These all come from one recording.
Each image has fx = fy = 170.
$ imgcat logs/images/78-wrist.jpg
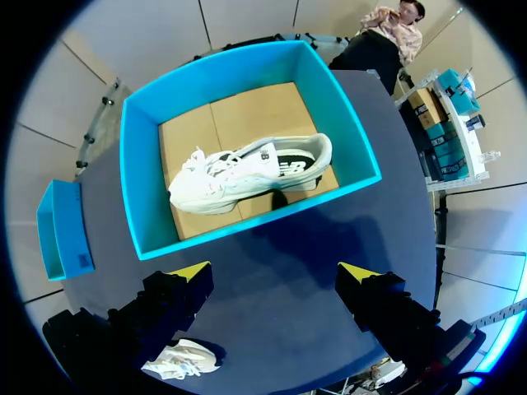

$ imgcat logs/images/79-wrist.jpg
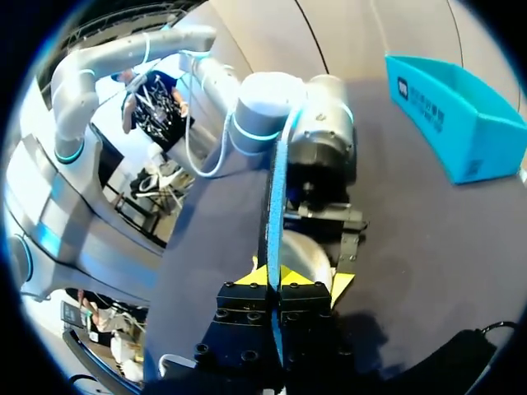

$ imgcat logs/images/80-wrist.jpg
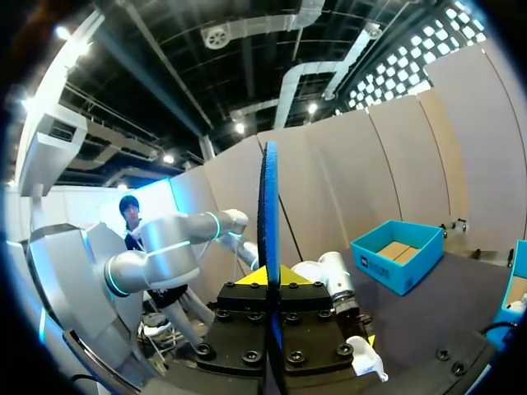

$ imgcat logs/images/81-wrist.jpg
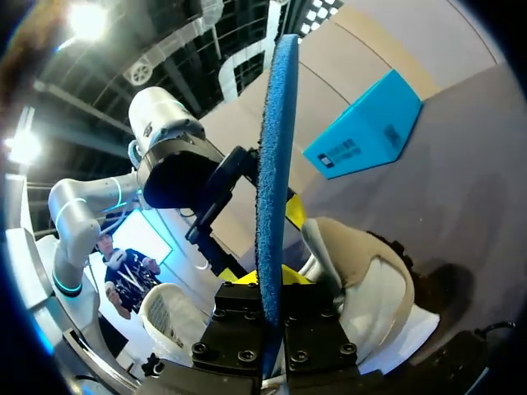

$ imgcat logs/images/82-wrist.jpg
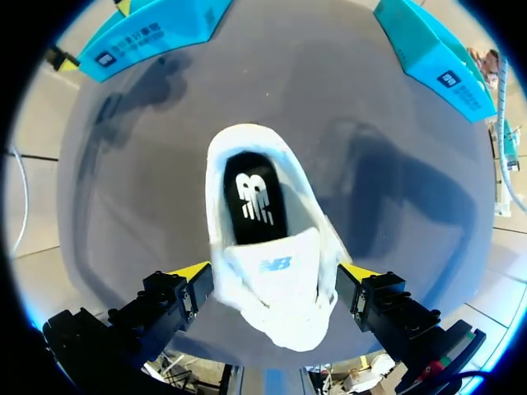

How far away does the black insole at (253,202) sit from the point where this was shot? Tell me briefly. Roughly 7 inches.
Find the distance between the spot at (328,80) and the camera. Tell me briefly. About 8 inches.
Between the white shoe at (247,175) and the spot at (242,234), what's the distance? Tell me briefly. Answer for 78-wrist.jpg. Approximately 6 inches.
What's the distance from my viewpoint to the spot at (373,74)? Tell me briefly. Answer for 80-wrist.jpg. Somewhere near 150 inches.
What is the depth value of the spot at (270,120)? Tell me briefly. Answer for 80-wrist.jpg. 247 inches.
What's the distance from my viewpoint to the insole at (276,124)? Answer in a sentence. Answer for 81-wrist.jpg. It's 2 inches away.
